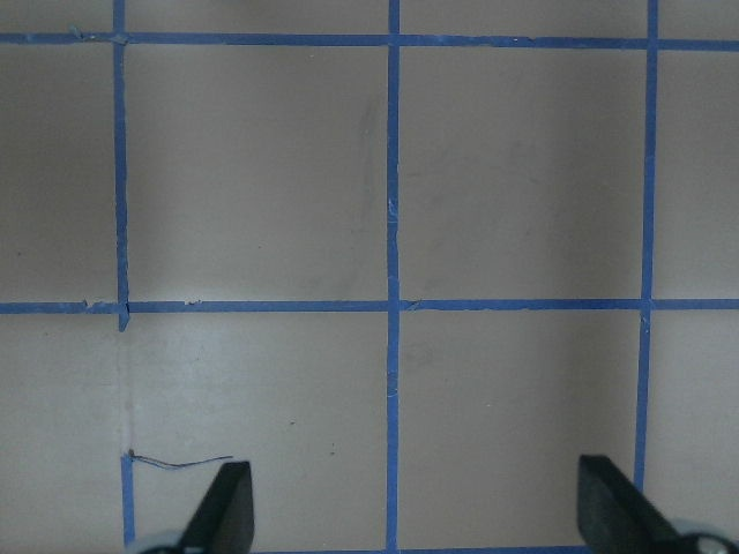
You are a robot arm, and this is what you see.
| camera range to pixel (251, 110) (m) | 0.479 |
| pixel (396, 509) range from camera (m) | 0.508 |
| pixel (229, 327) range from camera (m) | 0.491 |
